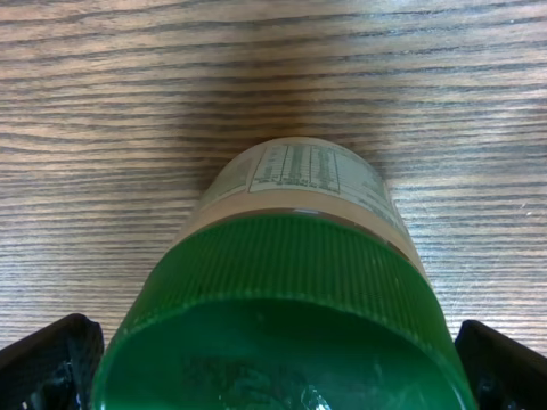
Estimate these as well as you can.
When you look at this photo, can you tell me which of the two, the point at (447,260) or the point at (307,72), is positioned farther away from the camera that took it?
=> point at (447,260)
camera to the point at (25,185) distance pls
Answer in centimeters. Leave out the unit.
=> 14.5
the depth at the point at (214,122)? Answer in centimeters. Leave out the unit.
=> 12.6
Camera distance of the point at (393,27)? Answer in centimeters. Leave out the unit.
=> 10.8
Give me the depth of the point at (49,26). Answer in centimeters. Leave out the unit.
=> 11.8
is the point at (8,40) further away than 30 cm from cam
=> no
I need the actual distance from the point at (307,72) to the point at (25,185), not the on-screen one. Answer in centimeters. Leave out the unit.
=> 11.7
